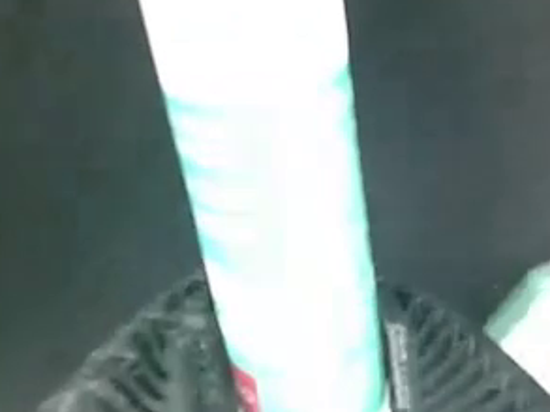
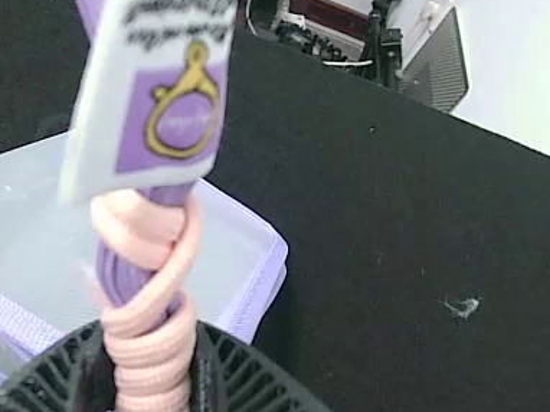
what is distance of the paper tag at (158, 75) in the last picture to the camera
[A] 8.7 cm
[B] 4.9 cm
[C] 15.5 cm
A

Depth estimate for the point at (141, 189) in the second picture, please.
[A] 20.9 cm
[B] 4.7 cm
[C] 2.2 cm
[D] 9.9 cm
D

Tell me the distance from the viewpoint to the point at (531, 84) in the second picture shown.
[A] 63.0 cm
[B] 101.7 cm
B

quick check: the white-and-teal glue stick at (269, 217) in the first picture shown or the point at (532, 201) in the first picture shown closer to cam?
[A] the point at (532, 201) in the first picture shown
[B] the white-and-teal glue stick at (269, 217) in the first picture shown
B

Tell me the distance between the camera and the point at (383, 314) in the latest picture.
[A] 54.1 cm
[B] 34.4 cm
B

